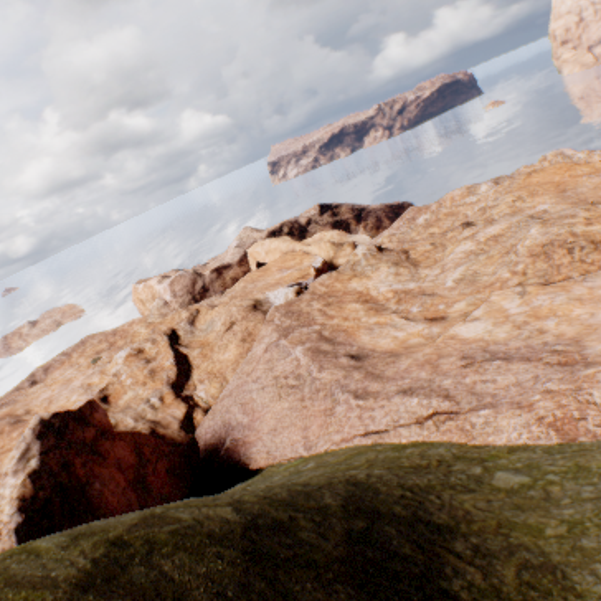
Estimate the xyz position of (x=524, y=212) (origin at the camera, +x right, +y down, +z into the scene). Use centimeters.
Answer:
(1829, -763, 4811)

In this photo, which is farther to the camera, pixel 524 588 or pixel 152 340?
pixel 152 340

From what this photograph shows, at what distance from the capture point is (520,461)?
2099 cm

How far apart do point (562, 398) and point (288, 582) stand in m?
15.6

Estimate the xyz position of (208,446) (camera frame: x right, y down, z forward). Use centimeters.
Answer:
(-651, 993, 3642)

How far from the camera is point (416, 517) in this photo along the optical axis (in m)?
15.8

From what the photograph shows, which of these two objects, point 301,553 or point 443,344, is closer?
point 301,553

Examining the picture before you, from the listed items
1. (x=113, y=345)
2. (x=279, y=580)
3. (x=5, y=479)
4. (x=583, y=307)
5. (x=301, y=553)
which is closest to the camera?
(x=279, y=580)

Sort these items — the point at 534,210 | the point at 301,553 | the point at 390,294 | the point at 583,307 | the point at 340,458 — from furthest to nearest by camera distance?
1. the point at 534,210
2. the point at 390,294
3. the point at 583,307
4. the point at 340,458
5. the point at 301,553

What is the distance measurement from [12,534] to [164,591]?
36.0 ft

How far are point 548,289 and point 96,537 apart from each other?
93.9 feet

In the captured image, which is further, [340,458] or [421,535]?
[340,458]

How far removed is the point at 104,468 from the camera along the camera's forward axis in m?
25.3

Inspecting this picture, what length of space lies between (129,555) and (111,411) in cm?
3665

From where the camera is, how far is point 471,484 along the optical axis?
62.9 feet

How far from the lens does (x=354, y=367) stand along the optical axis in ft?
108

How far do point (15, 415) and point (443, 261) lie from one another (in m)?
42.0

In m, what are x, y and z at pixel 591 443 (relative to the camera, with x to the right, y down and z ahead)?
(9.84, 4.87, 21.02)

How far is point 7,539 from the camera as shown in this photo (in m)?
17.4

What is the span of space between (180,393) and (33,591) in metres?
35.3

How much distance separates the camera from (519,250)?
38.7m

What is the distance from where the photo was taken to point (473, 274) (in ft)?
134

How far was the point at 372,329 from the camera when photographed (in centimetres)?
3830
